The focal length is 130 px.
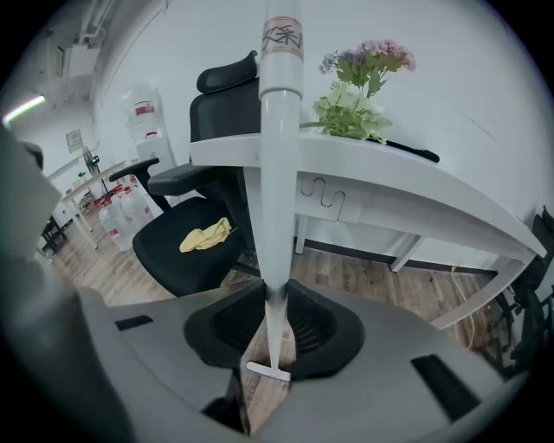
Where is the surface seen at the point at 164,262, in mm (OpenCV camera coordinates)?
(-374, 147, 344)

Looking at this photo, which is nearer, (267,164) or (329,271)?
(267,164)

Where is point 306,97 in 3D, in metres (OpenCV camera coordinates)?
(0.132, -0.537, 0.450)

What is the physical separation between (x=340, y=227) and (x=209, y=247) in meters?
0.744

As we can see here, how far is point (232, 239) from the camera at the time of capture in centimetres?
42.0

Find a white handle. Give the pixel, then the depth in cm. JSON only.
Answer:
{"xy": [280, 157], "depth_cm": 6.8}

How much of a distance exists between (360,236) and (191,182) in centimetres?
92.2

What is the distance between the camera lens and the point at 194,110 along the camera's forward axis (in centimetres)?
53.2

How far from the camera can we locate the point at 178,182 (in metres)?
0.136

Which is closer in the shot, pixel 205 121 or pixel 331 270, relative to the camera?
pixel 205 121

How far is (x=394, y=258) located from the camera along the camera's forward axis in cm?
77.3

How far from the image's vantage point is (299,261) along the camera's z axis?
34.43 inches

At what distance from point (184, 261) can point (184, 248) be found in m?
0.049

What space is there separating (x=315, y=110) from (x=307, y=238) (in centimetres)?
79.8

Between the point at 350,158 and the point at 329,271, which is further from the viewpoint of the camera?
the point at 329,271

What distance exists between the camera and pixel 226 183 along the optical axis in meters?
0.259

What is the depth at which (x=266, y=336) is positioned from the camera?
539mm

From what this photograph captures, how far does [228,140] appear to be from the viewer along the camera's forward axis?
110 millimetres
